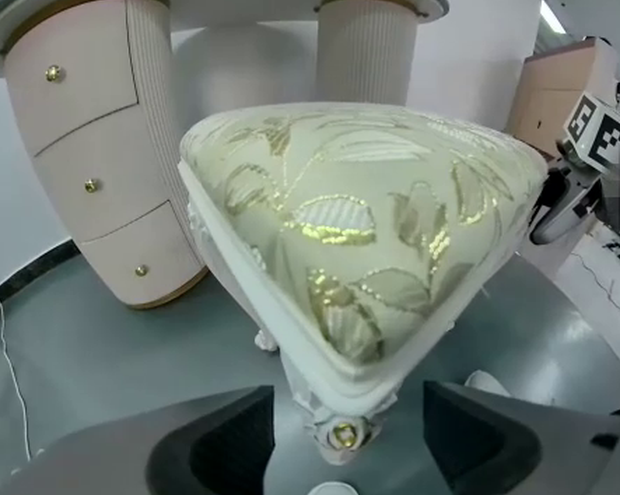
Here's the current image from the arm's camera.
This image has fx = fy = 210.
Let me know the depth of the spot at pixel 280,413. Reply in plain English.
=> Looks like 32 cm.
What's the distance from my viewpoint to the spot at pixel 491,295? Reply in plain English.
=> Looks like 47 cm.
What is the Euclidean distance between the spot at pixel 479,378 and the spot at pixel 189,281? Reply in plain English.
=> Straight line: 75 cm.
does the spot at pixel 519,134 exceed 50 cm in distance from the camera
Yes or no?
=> Yes
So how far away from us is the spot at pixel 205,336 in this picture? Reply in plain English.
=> 46 cm or so.
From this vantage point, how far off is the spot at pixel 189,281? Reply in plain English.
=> It's 58 cm away.
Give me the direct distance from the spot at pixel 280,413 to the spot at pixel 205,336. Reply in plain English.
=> My estimate is 26 cm.
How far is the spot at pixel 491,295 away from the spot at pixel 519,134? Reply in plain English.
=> roughly 123 cm
